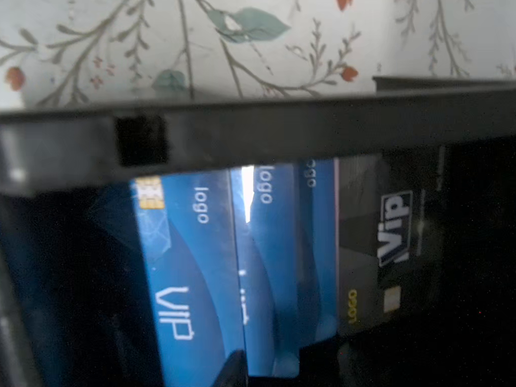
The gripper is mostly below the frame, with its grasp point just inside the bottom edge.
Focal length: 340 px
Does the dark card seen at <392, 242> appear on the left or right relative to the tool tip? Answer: right
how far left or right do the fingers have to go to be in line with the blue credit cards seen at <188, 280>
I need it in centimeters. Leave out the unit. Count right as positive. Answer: -3.7
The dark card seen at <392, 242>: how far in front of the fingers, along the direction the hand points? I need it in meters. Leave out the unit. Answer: 0.052
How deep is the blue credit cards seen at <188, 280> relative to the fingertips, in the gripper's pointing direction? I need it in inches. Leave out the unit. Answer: 0.9
